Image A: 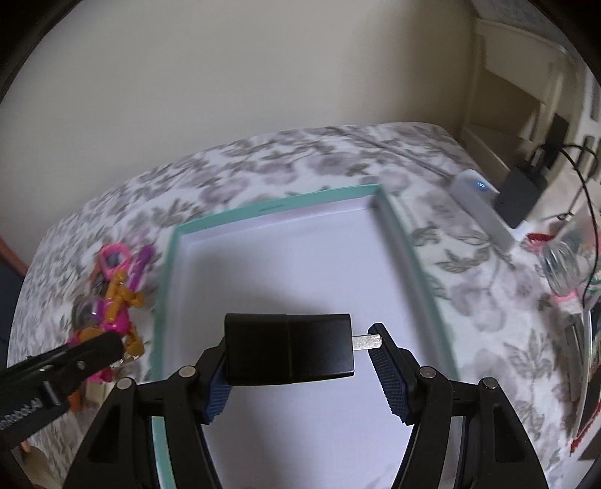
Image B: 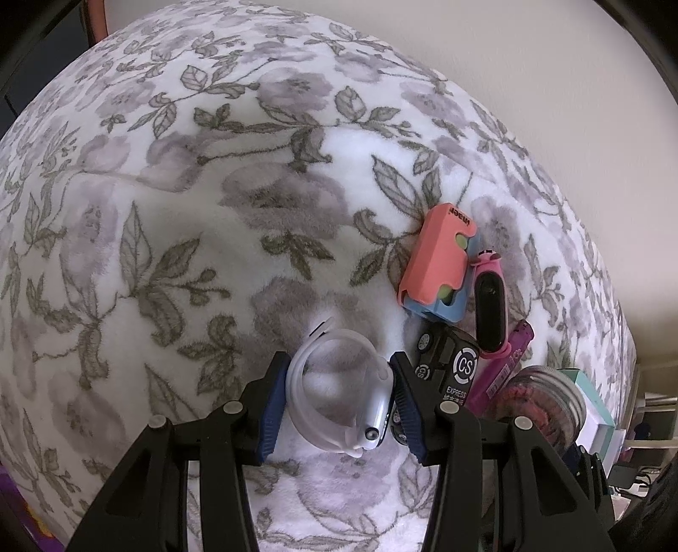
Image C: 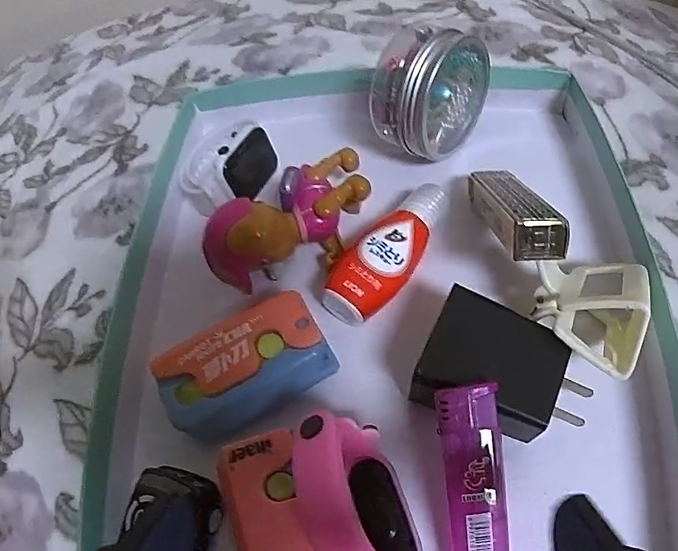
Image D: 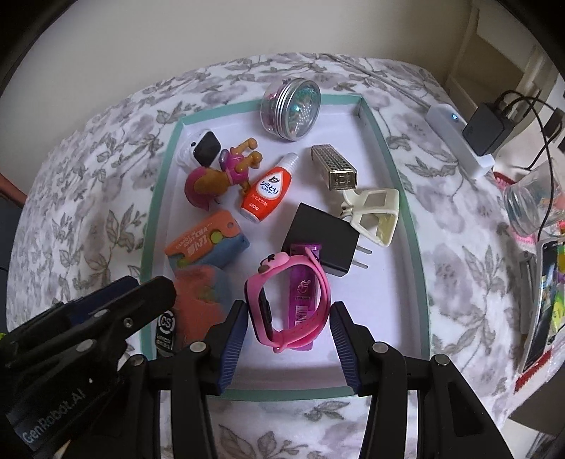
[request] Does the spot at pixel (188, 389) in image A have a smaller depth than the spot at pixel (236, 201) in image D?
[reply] Yes
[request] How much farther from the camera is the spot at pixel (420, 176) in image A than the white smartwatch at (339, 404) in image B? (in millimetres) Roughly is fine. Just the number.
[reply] 141
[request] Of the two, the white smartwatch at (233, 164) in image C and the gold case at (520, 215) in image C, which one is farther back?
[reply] white smartwatch
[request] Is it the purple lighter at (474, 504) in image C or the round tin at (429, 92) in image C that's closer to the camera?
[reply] purple lighter
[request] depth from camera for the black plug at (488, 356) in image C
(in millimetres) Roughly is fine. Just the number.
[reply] 159
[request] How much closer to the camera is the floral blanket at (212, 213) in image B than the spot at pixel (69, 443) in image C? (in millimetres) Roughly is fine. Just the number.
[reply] 70
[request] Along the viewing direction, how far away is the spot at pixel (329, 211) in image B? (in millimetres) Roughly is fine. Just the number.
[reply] 147
